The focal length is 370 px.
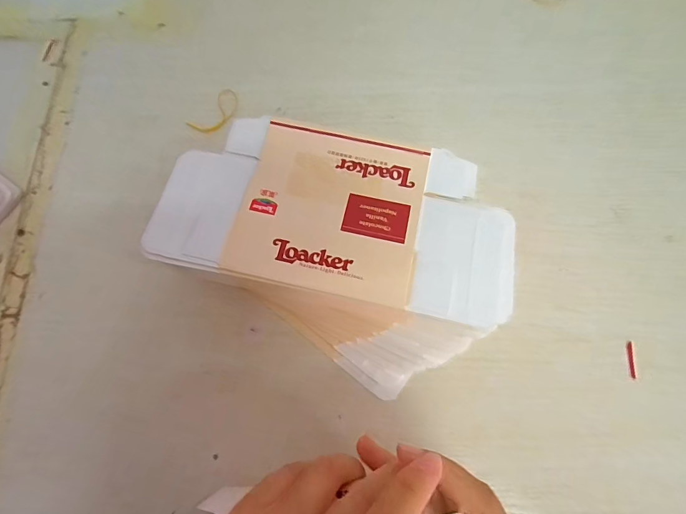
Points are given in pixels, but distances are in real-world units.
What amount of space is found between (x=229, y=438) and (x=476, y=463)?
0.16 metres

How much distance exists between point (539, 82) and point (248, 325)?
31.7 centimetres

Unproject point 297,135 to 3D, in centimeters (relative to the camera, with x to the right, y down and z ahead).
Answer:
(-2.8, -7.4, 22.6)

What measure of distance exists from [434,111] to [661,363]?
0.25m

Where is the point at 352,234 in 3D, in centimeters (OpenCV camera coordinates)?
(0.5, -1.3, 20.5)

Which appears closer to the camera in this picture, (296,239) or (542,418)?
(296,239)

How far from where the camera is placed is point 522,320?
0.26 meters

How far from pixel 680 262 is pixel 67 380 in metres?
0.45

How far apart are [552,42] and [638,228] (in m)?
0.18

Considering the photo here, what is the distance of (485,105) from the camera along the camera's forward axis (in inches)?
12.43

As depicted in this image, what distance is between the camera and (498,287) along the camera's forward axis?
19.9 cm

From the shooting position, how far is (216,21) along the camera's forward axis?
33.4 cm

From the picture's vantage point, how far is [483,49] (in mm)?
332

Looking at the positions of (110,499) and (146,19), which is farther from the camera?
(146,19)

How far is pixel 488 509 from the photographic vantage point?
0.15m

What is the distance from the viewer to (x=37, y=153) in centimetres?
30.1

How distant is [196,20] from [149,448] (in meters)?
0.35

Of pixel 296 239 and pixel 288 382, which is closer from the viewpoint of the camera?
pixel 296 239

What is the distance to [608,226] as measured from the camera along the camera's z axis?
0.922ft

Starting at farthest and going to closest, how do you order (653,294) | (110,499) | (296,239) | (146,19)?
(146,19), (653,294), (110,499), (296,239)

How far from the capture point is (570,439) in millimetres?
241

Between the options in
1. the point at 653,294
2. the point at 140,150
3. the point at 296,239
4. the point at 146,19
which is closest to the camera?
the point at 296,239

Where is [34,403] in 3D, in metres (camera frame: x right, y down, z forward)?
(-0.209, 0.099, 0.249)
